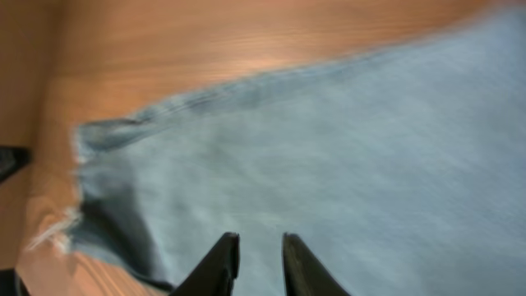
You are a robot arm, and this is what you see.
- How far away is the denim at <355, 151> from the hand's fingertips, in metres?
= 0.147
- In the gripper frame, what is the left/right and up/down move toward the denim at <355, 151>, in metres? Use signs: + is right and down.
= [0.076, 0.022]
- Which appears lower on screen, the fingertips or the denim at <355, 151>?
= the fingertips
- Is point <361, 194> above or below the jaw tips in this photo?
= above
